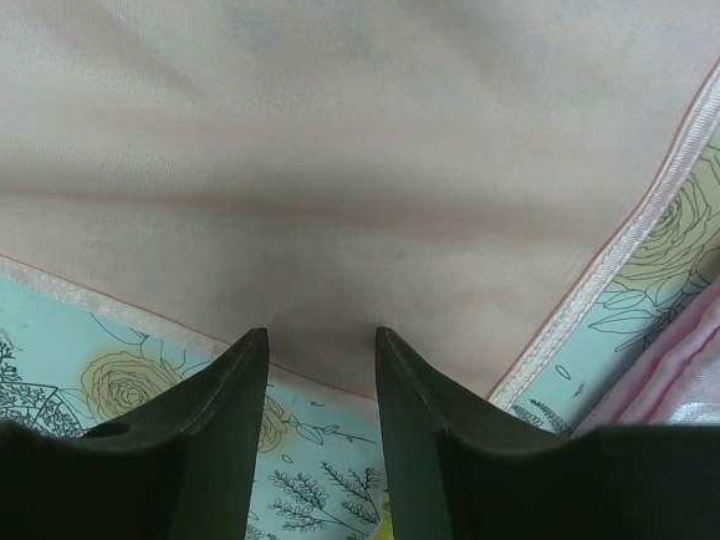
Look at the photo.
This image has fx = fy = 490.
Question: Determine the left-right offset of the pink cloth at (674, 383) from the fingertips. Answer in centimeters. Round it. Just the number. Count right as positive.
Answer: +10

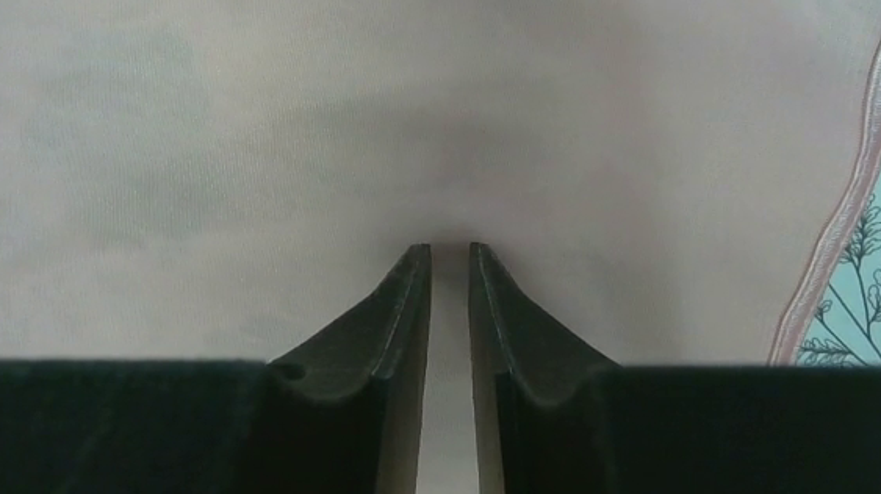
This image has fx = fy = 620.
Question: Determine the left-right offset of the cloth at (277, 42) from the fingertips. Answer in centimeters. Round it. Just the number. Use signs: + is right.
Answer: -4

